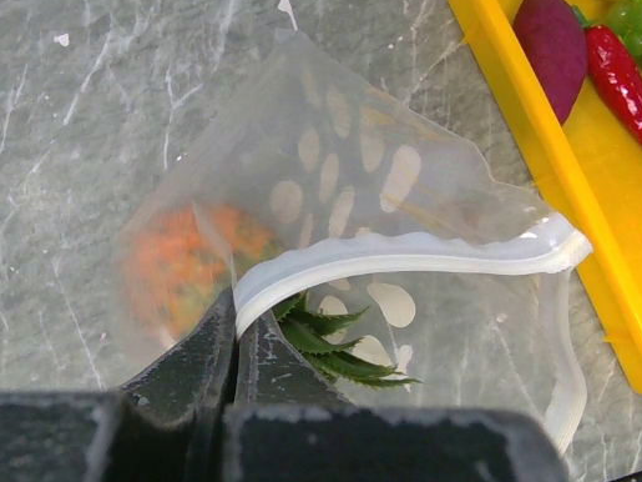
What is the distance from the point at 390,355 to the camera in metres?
0.401

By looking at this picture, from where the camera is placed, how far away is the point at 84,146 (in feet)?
1.284

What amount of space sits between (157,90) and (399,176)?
0.649 feet

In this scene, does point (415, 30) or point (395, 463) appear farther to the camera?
point (415, 30)

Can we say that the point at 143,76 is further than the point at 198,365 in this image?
Yes

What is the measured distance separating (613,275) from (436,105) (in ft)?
0.575

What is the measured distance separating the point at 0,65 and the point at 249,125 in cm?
19.9

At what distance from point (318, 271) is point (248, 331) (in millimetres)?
29

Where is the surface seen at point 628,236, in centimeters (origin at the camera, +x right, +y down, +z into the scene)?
(23.7, -0.3, 43.9)

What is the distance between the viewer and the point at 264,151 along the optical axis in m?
0.409

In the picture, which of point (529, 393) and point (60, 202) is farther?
point (529, 393)

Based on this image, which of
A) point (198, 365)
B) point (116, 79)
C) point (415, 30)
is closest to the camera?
point (198, 365)

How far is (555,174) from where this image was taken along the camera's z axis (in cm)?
39.6

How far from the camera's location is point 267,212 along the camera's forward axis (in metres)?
0.400

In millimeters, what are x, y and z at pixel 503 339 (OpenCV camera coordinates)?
(134, 73, 415)

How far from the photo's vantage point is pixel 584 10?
0.457 m

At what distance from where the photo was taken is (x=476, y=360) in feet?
1.344

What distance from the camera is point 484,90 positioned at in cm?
44.1

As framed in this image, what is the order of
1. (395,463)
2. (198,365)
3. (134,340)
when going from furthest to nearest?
(134,340) → (198,365) → (395,463)

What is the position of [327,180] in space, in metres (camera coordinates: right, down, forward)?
(0.004, -0.046, 0.410)

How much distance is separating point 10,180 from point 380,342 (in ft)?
0.987

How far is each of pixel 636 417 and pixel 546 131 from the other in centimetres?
22.4

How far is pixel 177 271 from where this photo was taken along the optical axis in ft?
1.270
